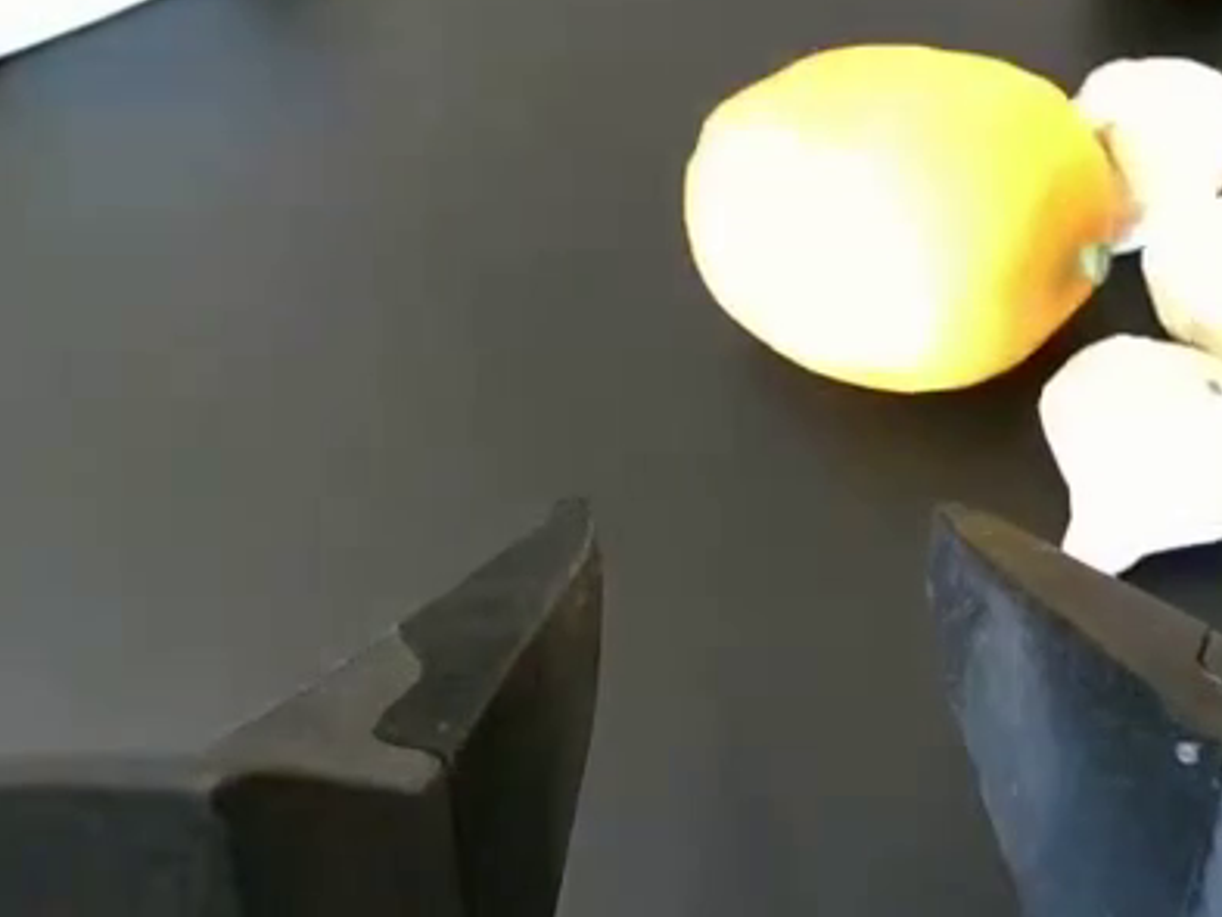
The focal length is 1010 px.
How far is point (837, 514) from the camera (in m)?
0.18
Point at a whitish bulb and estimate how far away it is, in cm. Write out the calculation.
Pixel: (1170, 436)
Endpoints: (1131, 338), (1196, 546)
Span in the image = √((1196 - 1131)² + (546 - 338)²) = 218 px
True span ≈ 3.1 cm
Distance from the camera = focal length × true span / span in the image = 1010 × 3.1 / 218 = 14.4 cm
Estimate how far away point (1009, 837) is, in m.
0.09
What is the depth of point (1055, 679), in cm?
7.6
